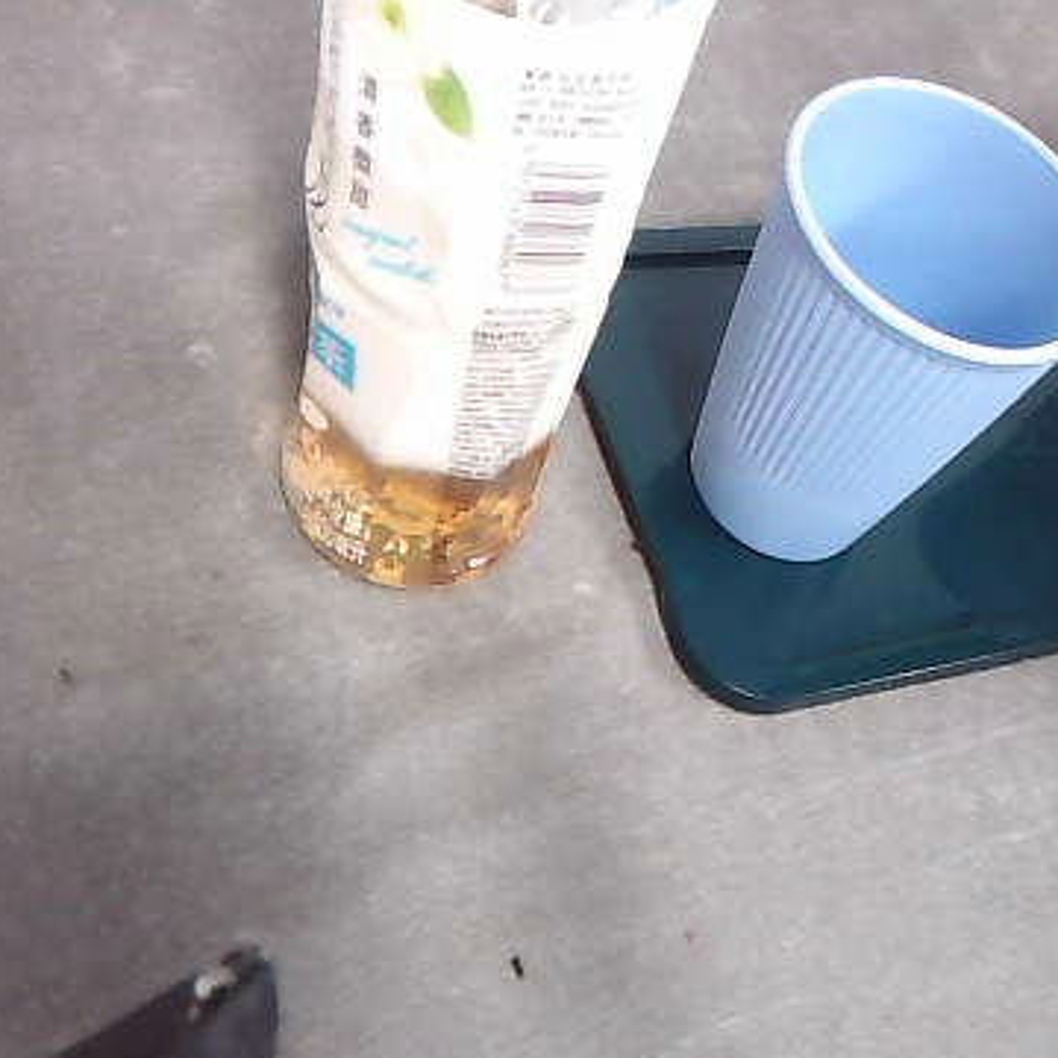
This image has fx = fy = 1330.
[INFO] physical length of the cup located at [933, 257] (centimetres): 12.1
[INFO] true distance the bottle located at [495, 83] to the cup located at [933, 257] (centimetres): 17.0
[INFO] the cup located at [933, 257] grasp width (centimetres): 7.4
